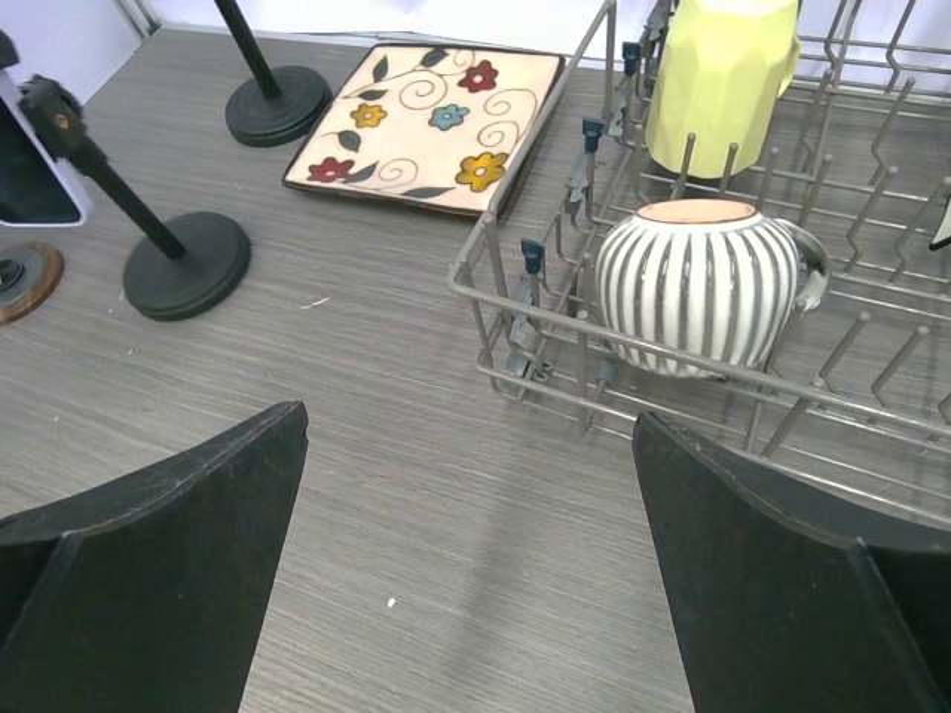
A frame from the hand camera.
Prompt: If the screen darkens row by row starting at the top, which of the striped mug or the yellow cup goes dark first?
(A) the striped mug
(B) the yellow cup
Response: (B)

Prompt: Reading the photo row by row from the top, which of the yellow cup or the striped mug would you reach first?
(A) the yellow cup
(B) the striped mug
Response: (A)

Prompt: Which half of the photo, right or left, would you crop off to keep the striped mug?
(A) right
(B) left
Response: (B)

Prompt: Suppose the yellow cup gets flicked horizontally so it crosses the whole picture before leaving. Does it go left or right?
(A) right
(B) left
Response: (B)

Prompt: To get the yellow cup farther from the gripper, should someone slide it left or right in the camera image?
(A) right
(B) left
Response: (A)

